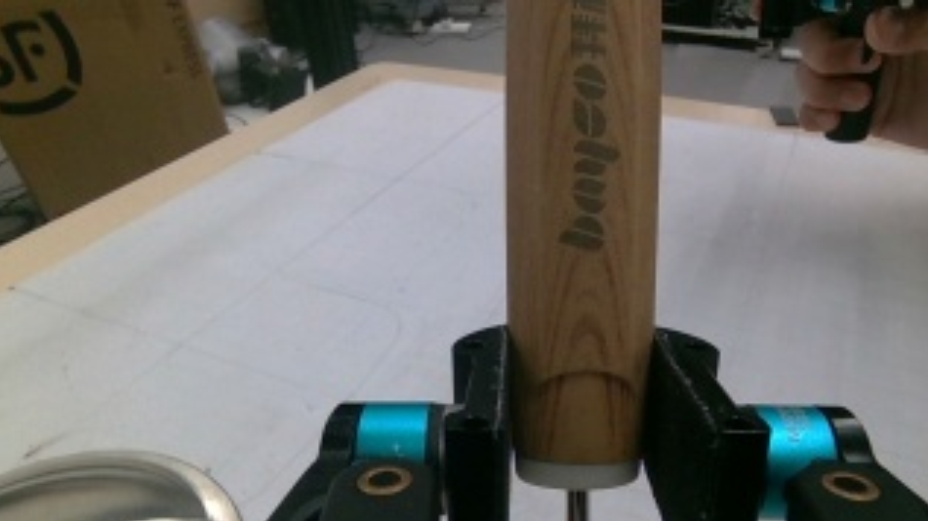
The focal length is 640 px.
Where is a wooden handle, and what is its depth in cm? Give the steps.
Pixel: (584, 42)
Opposite edges: (507, 244), (654, 244)
Apparent size = 654 − 507 = 147 px
True size ≈ 2.0 cm
Depth = focal length × true size ÷ apparent size = 640 × 2.0 ÷ 147 = 8.7 cm
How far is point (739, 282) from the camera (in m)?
0.35
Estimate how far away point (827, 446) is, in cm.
7.5
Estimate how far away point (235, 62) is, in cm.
232.0
